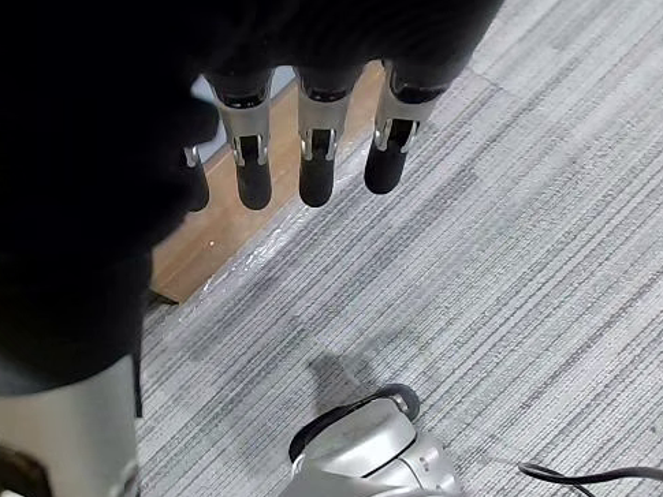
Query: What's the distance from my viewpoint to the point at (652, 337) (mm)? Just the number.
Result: 540
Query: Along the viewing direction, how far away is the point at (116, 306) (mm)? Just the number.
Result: 60
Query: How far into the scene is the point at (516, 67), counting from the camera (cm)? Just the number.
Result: 66.2
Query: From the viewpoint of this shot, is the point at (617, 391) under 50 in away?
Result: Yes.
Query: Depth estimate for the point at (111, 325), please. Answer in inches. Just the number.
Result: 2.4
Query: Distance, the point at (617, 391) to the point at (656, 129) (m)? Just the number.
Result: 0.356
